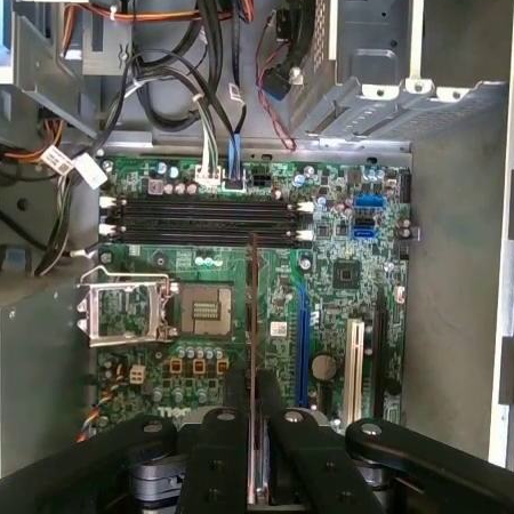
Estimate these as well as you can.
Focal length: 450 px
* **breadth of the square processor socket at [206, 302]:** 3.9 centimetres
